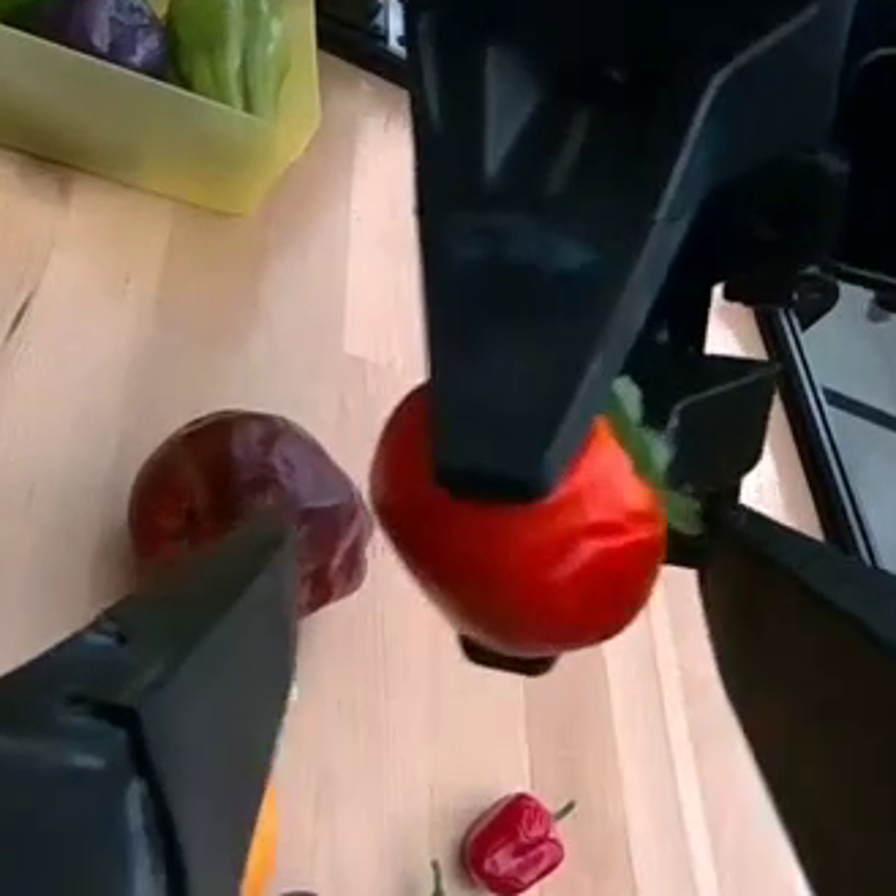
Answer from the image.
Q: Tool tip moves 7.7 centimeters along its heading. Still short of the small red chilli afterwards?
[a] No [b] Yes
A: b
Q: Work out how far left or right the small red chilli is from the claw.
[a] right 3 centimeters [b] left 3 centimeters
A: a
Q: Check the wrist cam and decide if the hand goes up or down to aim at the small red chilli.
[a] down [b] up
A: a
